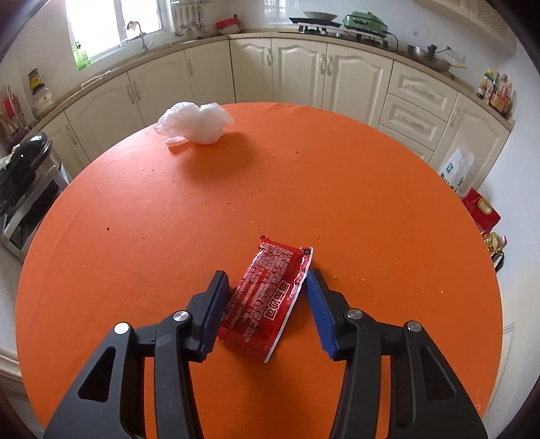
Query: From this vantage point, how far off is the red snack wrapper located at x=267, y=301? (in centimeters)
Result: 11.0 centimeters.
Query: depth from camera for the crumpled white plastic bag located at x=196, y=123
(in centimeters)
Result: 18.7 centimeters.
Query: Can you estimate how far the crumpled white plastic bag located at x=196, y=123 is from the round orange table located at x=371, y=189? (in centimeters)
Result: 18.0 centimeters.
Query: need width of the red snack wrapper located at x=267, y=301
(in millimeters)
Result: 34 millimeters.
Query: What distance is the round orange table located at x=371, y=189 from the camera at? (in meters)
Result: 0.164 meters.
